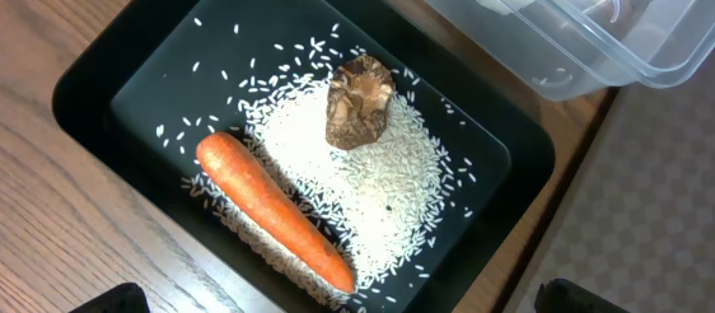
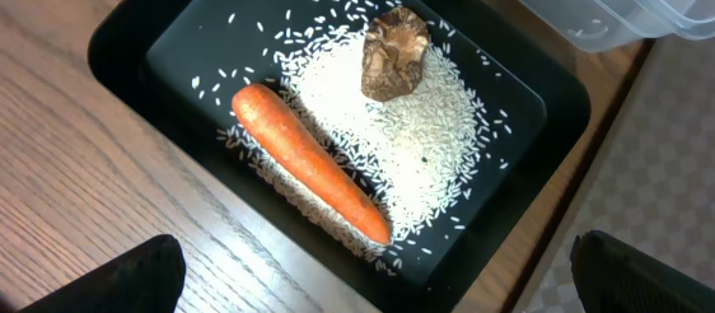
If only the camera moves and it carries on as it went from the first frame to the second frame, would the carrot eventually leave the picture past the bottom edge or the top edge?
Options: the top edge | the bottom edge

the top edge

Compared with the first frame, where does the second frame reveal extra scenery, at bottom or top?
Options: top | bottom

bottom

